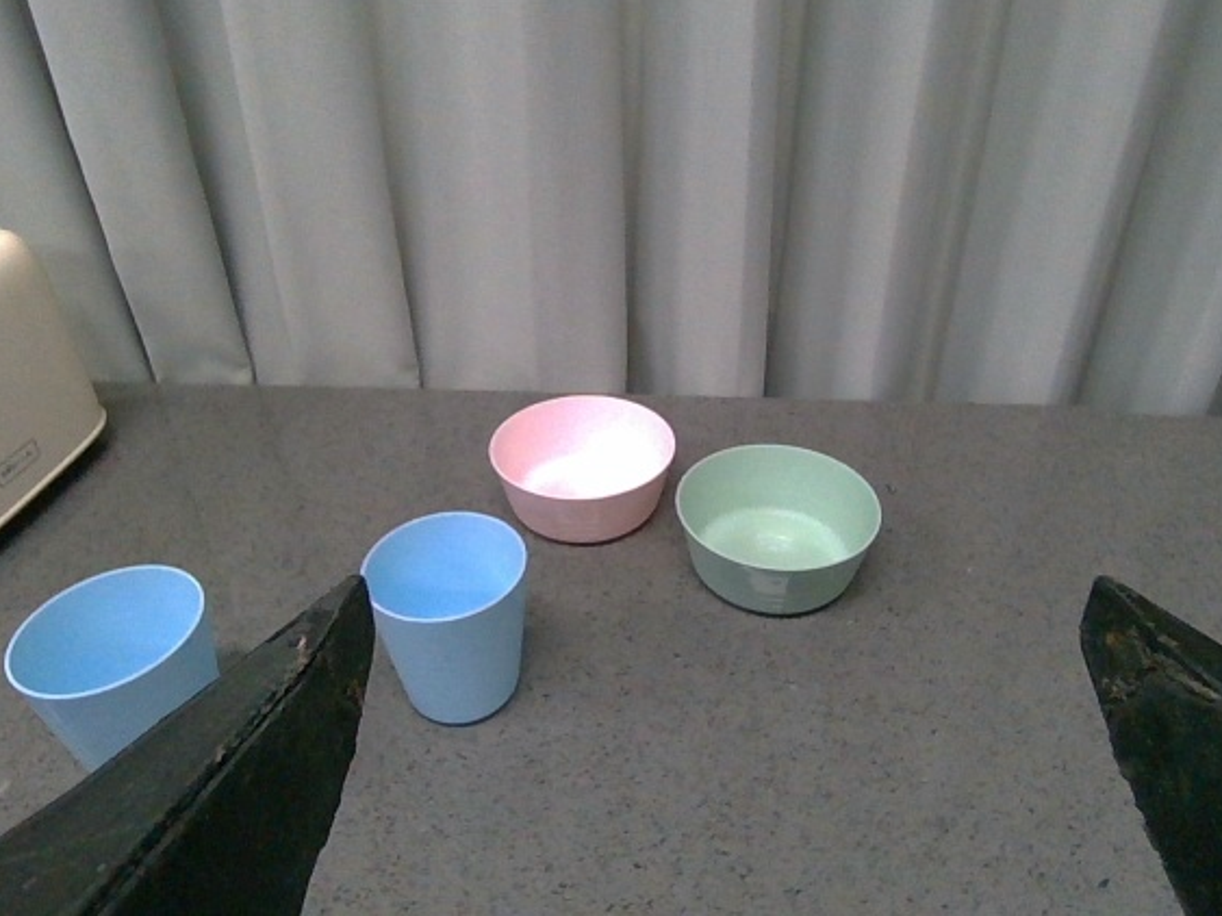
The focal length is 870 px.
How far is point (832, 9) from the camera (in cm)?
59.0
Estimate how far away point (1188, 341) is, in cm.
67.3
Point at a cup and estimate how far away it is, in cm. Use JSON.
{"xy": [448, 574], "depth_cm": 44.9}
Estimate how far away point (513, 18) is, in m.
0.553
